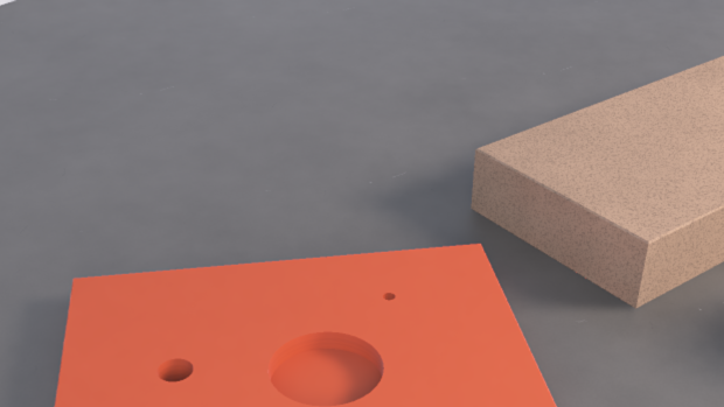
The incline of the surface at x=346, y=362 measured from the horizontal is 0°.
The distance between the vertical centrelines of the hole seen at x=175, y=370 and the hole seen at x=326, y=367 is 6.1 cm.
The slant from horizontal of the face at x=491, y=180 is 90°.
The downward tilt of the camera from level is 30°.
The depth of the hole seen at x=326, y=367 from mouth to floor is 0.9 cm.
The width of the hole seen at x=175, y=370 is 1.5 cm.
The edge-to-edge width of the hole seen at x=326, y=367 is 4.7 cm.
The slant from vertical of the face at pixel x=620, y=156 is 90°.
